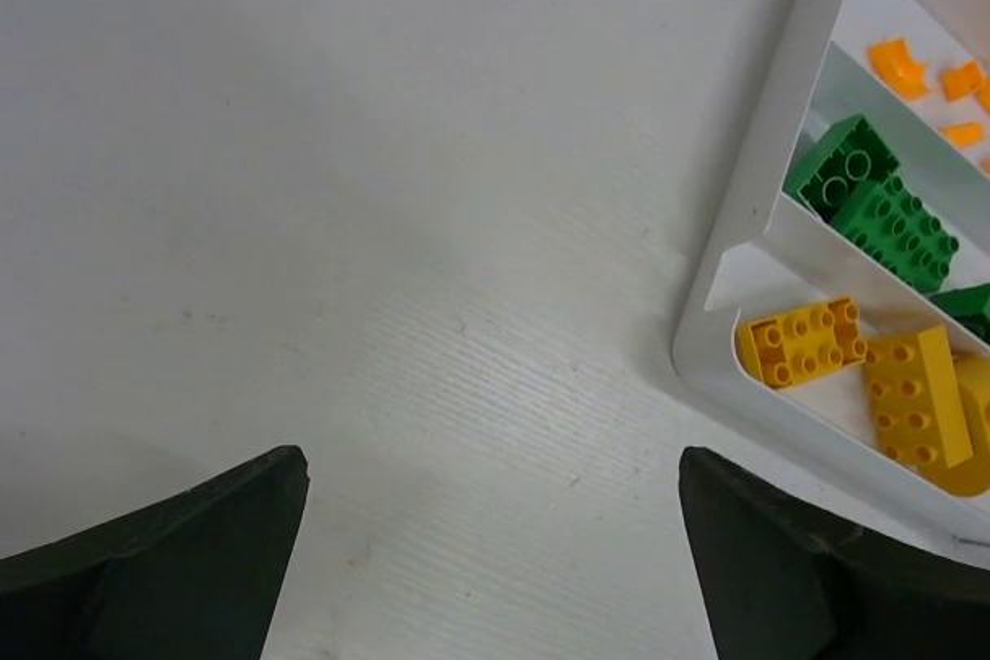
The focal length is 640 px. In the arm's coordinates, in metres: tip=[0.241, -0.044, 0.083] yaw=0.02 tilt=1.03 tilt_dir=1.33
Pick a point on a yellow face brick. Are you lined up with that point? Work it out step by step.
Yellow face brick: at (909, 372)
Going straight down, the gripper lands at: (416, 454)
Error right in the picture: about 0.221 m
Error up in the picture: about 0.035 m
Picture right, in the arm's axes = (cos(yaw), sin(yaw)) = (cos(0.02), sin(0.02)) = (1.000, 0.020)
Picture up, in the arm's axes = (-sin(yaw), cos(yaw)) = (-0.020, 1.000)
Move = error right * picture right + error up * picture up = 0.221 * (1.000, 0.020) + 0.035 * (-0.020, 1.000) = (0.220, 0.039) m
Target = tip + move = (0.241, -0.044) + (0.220, 0.039) = (0.461, -0.005) m
Length of the move = sqrt(0.220^2 + 0.039^2) = 0.223 m
Lined up (within 0.02 m)? 0.223 >= 0.02, so no
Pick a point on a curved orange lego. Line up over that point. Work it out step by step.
Curved orange lego: at (891, 61)
Going straight down, the gripper lands at: (416, 454)
Error right in the picture: about 0.237 m
Error up in the picture: about 0.195 m
Picture right, in the arm's axes = (cos(yaw), sin(yaw)) = (cos(0.02), sin(0.02)) = (1.000, 0.020)
Picture up, in the arm's axes = (-sin(yaw), cos(yaw)) = (-0.020, 1.000)
Move = error right * picture right + error up * picture up = 0.237 * (1.000, 0.020) + 0.195 * (-0.020, 1.000) = (0.233, 0.200) m
Target = tip + move = (0.241, -0.044) + (0.233, 0.200) = (0.474, 0.156) m
Length of the move = sqrt(0.233^2 + 0.200^2) = 0.307 m
Lined up before the move (within 0.02 m)? 0.307 >= 0.02, so no
